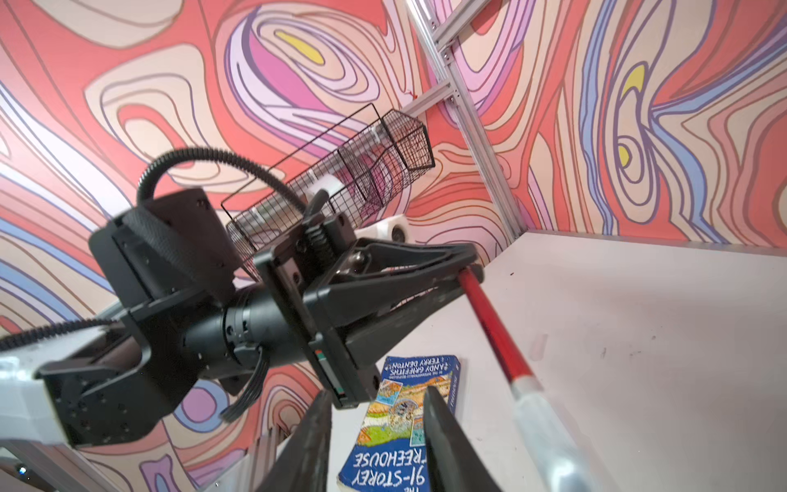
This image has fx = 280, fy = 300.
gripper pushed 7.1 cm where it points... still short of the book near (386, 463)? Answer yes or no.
Yes
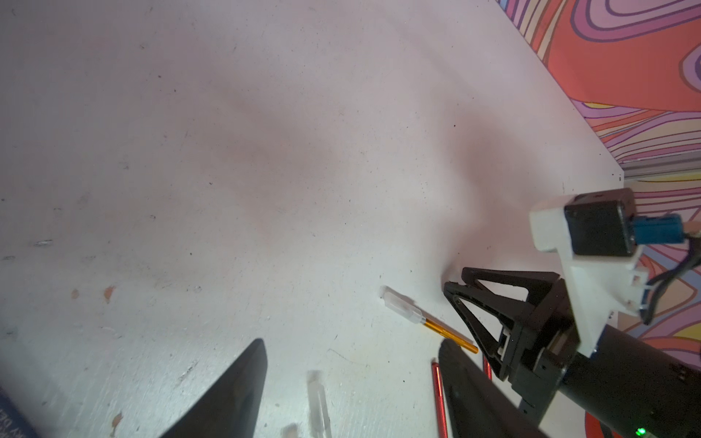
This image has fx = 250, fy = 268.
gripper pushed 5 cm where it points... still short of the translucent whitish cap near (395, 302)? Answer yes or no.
Yes
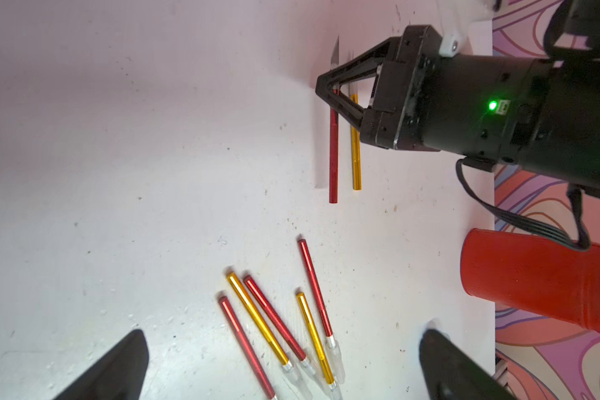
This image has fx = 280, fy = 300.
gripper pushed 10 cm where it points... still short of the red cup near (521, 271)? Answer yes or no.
Yes
